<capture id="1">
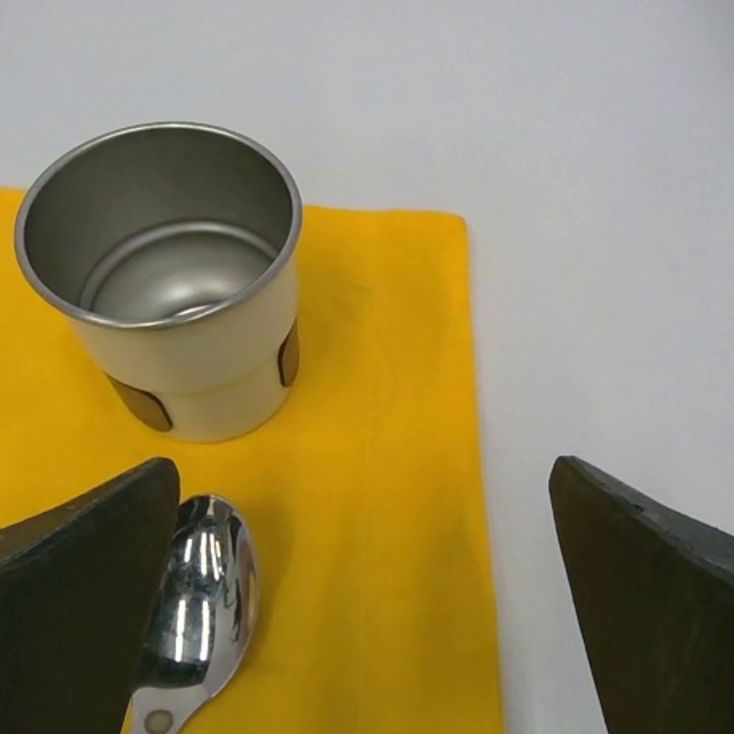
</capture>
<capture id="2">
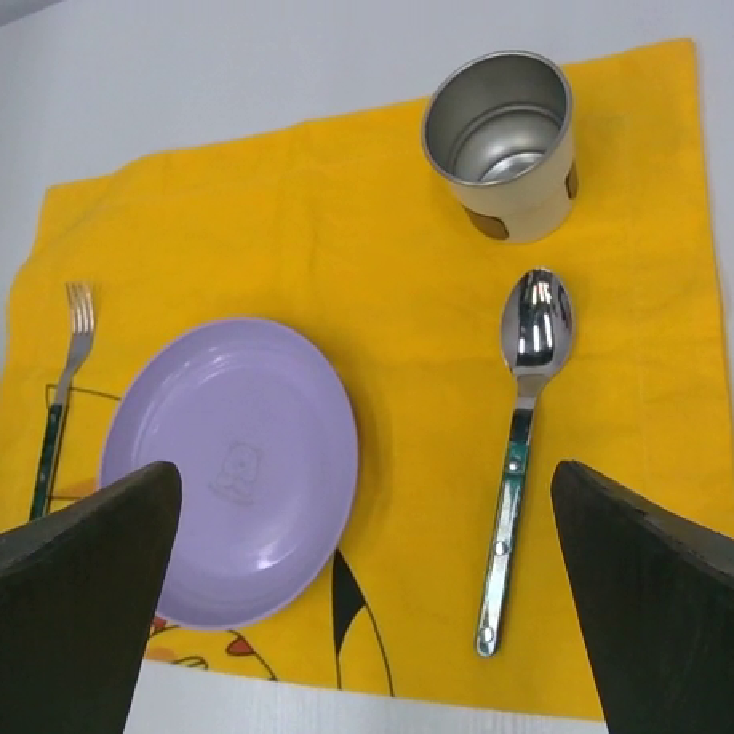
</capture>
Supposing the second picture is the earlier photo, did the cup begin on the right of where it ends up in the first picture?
yes
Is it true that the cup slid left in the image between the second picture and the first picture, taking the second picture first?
yes
